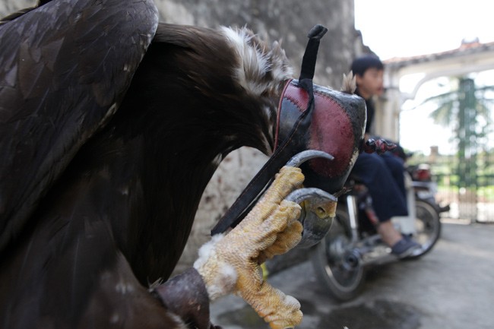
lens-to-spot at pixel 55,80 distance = 1.39 m
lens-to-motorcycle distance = 3.94 m
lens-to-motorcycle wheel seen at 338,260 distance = 3.56 m
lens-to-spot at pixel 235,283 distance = 1.43 m
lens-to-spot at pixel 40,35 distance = 1.43 m
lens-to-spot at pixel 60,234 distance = 1.37 m
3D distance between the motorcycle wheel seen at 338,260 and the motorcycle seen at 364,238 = 0.46 m
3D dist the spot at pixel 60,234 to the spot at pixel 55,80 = 0.37 m
